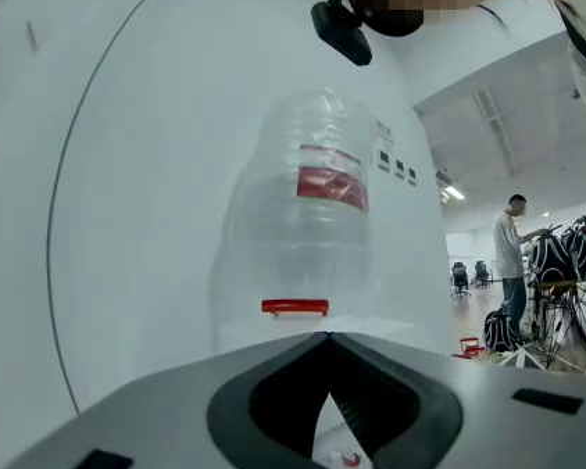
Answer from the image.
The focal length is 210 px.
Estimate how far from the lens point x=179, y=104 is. The camera is 0.455 m from point x=179, y=104.
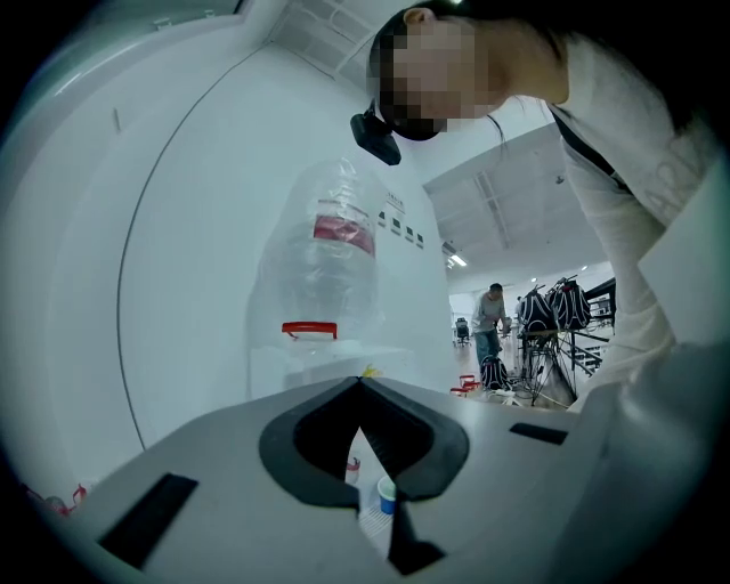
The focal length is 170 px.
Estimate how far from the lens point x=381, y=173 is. The camera is 0.955 m from point x=381, y=173.
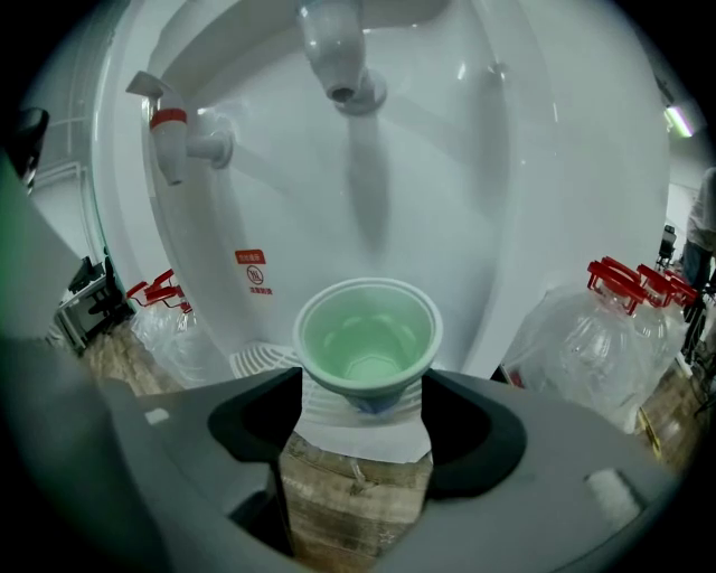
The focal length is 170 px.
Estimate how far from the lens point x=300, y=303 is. The camera is 0.144 m from point x=300, y=303.
